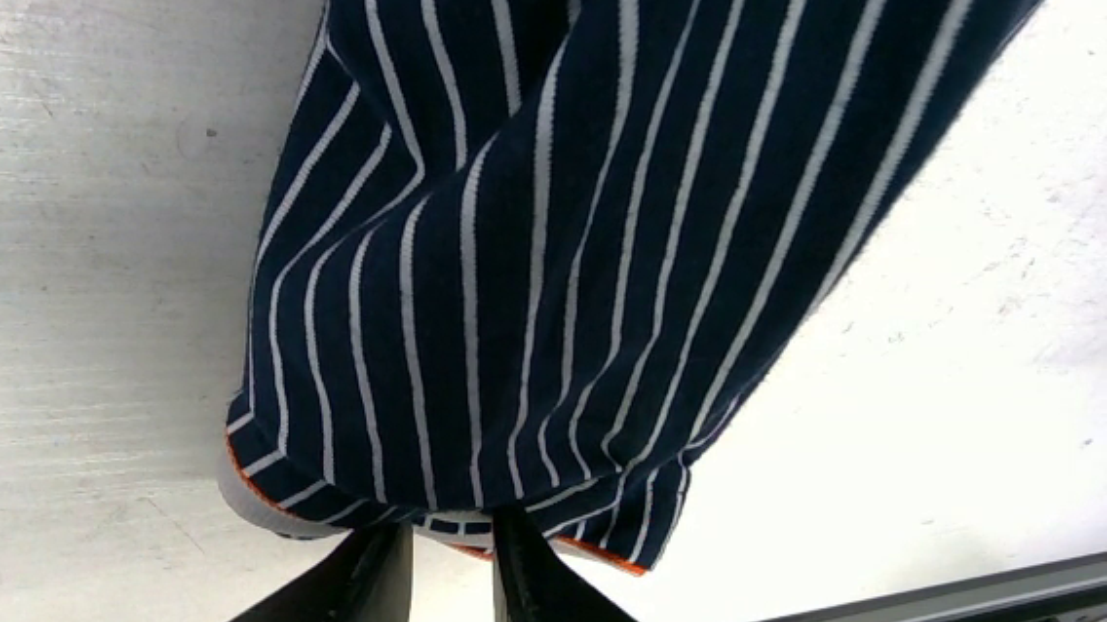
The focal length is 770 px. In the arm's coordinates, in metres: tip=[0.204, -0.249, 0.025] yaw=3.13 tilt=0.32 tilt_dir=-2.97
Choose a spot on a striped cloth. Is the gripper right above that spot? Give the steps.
Striped cloth: at (581, 174)
Spot straight below the gripper: (453, 510)
Error right in the picture ≈ 0.012 m
Error up in the picture ≈ 0.079 m
Picture right, in the arm's axes = (cos(yaw), sin(yaw)) = (cos(3.13), sin(3.13)) = (-1.000, 0.012)
Picture up, in the arm's axes = (-sin(yaw), cos(yaw)) = (-0.012, -1.000)
Move = error right × picture right + error up × picture up = 0.012 × (-1.000, 0.012) + 0.079 × (-0.012, -1.000) = (-0.013, -0.079) m
Target = tip + move = (0.204, -0.249) + (-0.013, -0.079) = (0.191, -0.328) m
Distance to move = √((-0.013)² + (-0.079)²) = 0.080 m
Lined up (within 0.02 m)? 0.080 ≥ 0.02, so no
